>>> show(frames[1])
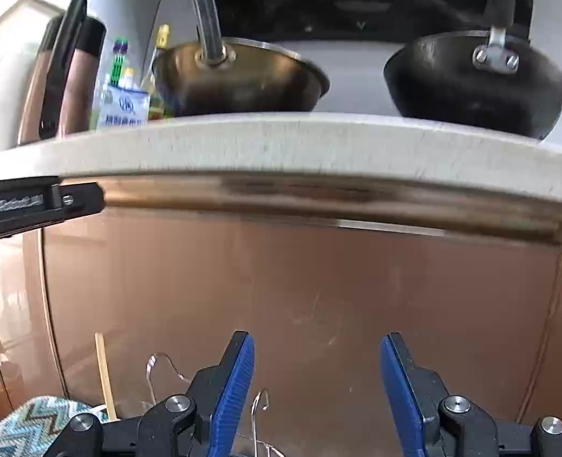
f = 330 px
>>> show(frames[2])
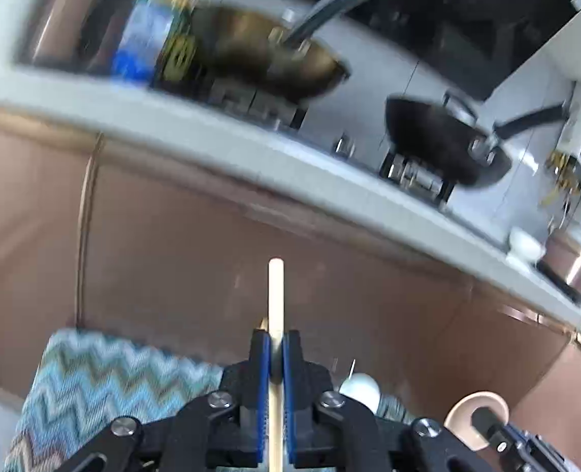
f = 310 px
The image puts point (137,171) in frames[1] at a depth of 30 cm.
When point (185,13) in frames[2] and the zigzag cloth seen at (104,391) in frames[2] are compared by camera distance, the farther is point (185,13) in frames[2].
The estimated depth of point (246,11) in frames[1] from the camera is 77 cm.
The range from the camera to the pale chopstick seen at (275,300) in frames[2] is 13 cm.
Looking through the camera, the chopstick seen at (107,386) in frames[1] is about 19 cm away.
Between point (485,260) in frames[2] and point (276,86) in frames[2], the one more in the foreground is point (485,260) in frames[2].
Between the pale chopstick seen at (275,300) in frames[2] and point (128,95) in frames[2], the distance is 28 cm.
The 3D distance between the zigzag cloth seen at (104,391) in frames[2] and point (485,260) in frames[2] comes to 58 cm.
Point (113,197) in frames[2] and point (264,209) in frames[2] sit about 18 cm from each other.
